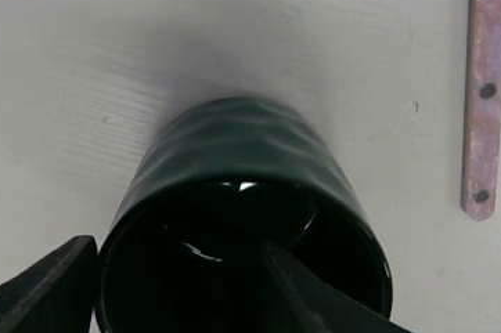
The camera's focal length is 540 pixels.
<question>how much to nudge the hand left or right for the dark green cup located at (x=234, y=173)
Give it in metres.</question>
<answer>right: 0.016 m</answer>
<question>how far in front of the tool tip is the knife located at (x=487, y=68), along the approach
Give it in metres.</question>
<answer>0.083 m</answer>
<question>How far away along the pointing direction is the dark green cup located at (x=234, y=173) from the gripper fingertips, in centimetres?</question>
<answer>1.0 cm</answer>
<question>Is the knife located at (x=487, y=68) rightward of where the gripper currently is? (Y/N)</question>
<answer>Y</answer>
